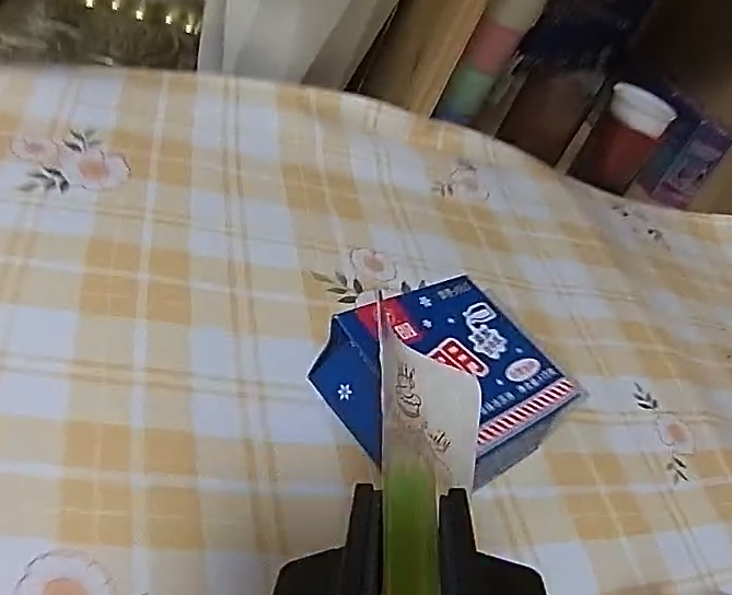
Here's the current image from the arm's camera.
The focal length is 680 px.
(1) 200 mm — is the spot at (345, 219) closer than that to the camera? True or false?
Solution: False.
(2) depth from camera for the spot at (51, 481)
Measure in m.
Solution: Approximately 0.204 m.
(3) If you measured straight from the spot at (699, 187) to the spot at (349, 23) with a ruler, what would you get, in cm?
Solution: Approximately 48.3 cm.
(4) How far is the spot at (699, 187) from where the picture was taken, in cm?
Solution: Approximately 72.1 cm.
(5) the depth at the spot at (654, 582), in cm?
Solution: Approximately 26.8 cm.
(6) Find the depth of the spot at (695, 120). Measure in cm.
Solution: Approximately 66.8 cm.
